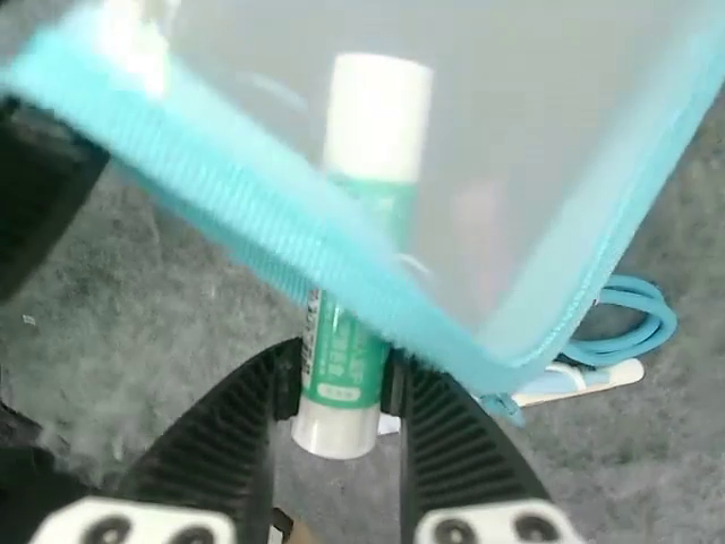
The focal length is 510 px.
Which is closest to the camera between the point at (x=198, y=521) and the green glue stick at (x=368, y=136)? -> The point at (x=198, y=521) is nearer.
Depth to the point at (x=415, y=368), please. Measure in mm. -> The depth is 118 mm.
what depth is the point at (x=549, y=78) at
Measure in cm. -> It's 19 cm away.
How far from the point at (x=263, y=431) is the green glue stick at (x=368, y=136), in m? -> Best guess: 0.06 m.
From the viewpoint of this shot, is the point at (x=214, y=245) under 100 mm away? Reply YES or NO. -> NO
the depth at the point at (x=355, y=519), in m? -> The point at (x=355, y=519) sits about 0.26 m away.
